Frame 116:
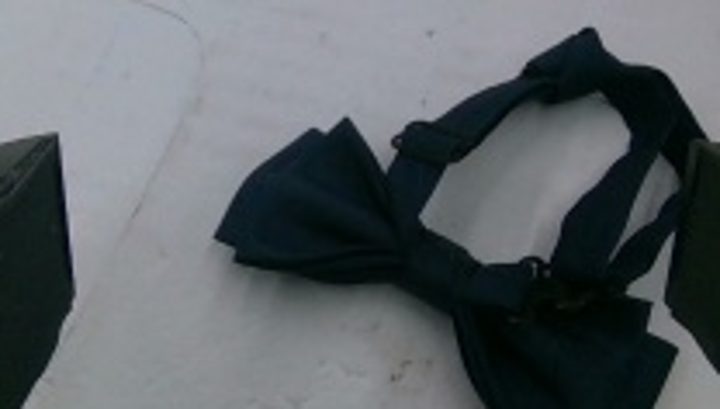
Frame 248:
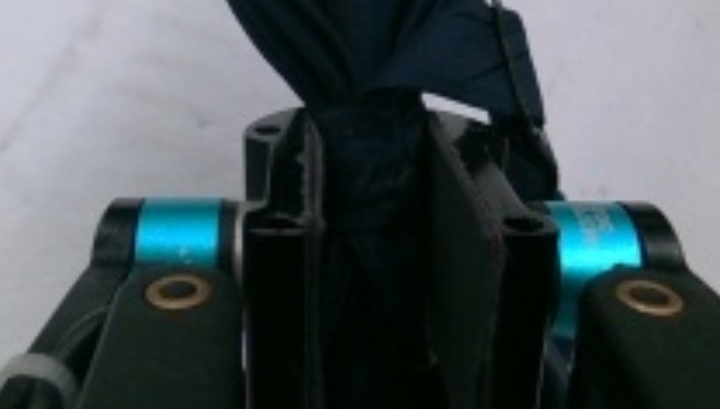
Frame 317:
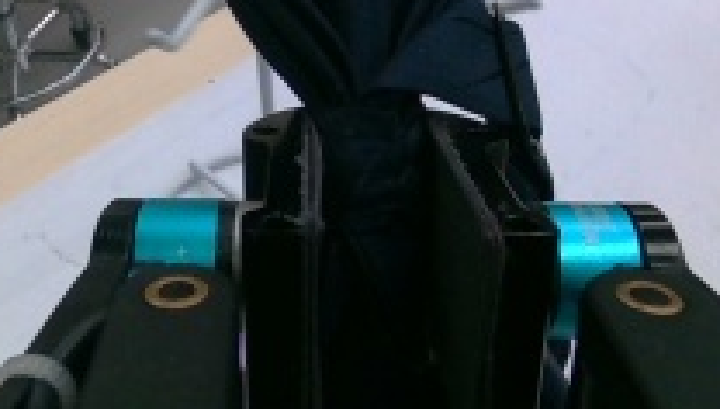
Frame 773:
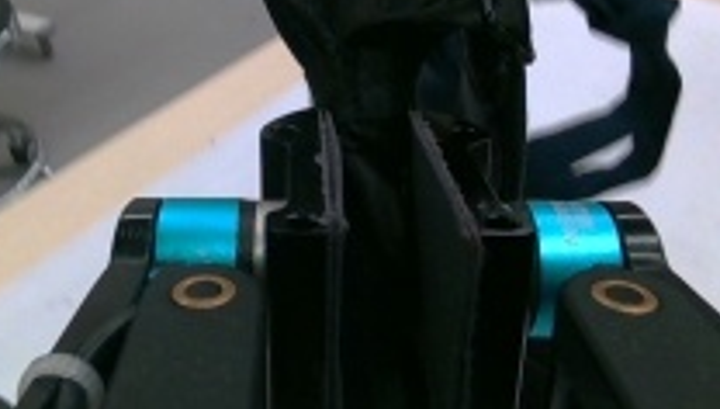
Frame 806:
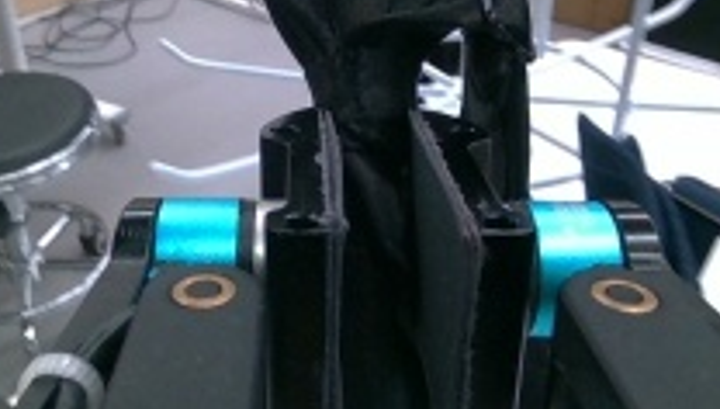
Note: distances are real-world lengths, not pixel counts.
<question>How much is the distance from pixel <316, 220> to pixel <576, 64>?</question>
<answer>72.9 cm.</answer>
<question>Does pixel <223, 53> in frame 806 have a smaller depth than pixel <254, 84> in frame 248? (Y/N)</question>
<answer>N.</answer>
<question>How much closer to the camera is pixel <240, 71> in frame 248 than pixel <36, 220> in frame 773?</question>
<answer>23.7 cm.</answer>
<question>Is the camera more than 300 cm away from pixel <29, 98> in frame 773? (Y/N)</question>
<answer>N.</answer>
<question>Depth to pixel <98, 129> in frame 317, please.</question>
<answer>45.1 cm.</answer>
